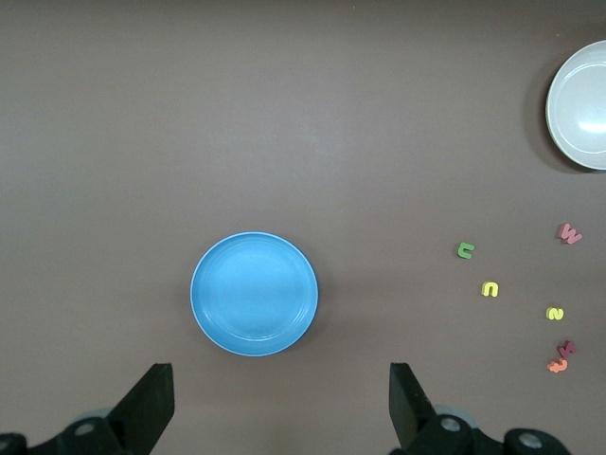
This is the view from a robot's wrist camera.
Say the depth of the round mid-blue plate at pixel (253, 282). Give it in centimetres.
58.7
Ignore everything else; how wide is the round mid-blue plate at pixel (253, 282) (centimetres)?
19.7
